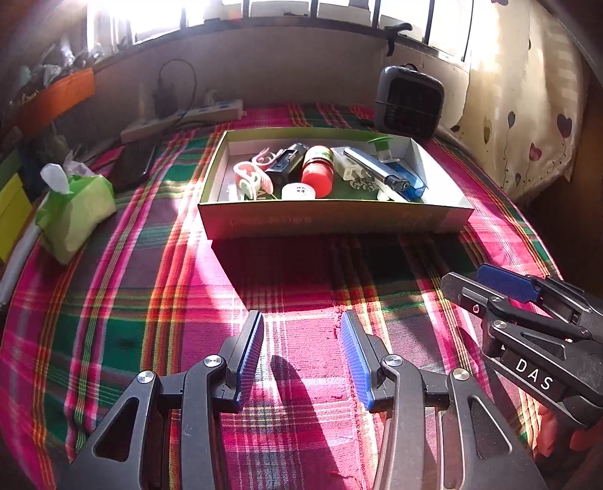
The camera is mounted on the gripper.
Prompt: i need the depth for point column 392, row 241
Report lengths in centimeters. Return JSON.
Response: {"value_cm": 18.4}

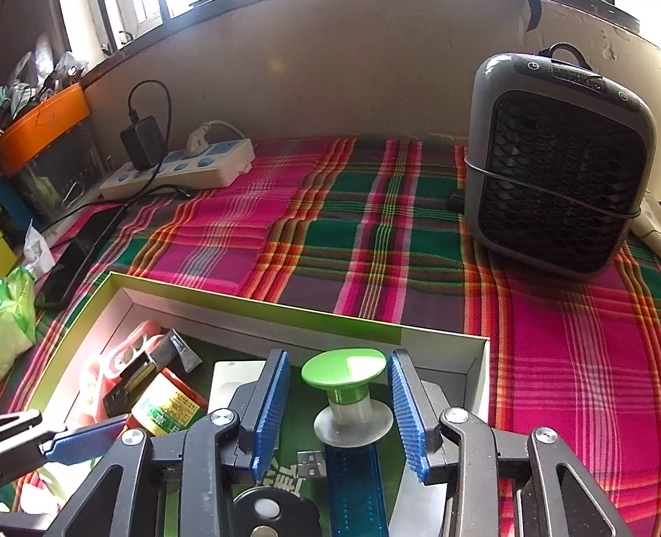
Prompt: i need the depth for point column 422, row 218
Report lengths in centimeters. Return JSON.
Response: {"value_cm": 22.8}

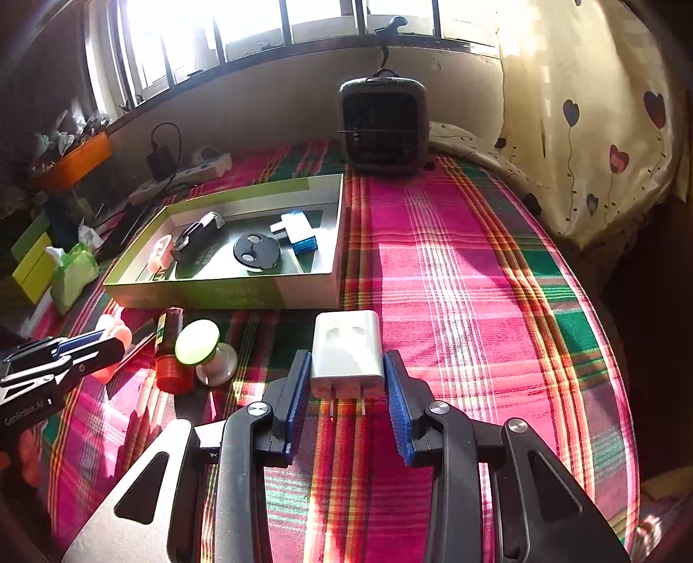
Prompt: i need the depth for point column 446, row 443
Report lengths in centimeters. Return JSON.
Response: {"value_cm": 6.2}

